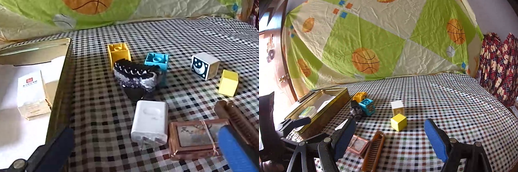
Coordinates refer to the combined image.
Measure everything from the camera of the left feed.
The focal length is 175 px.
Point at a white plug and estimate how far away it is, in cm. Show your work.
Pixel: (150, 123)
Edge pixels: (132, 123), (167, 124)
Size in pixels = √((167 - 132)² + (124 - 123)²) = 35 px
Real size ≈ 3.7 cm
Depth = focal length × real size / size in pixels = 175 × 3.7 / 35 = 18.5 cm
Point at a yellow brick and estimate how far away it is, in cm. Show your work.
Pixel: (118, 53)
Edge pixels: (108, 57), (130, 52)
Size in pixels = √((130 - 108)² + (57 - 52)²) = 23 px
Real size ≈ 3.5 cm
Depth = focal length × real size / size in pixels = 175 × 3.5 / 23 = 26.6 cm
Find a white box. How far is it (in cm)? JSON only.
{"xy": [32, 93], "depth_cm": 19.2}
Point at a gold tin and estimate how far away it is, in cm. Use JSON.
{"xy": [62, 81], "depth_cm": 19.5}
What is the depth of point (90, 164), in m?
0.148
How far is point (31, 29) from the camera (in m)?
0.415
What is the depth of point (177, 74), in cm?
29.7
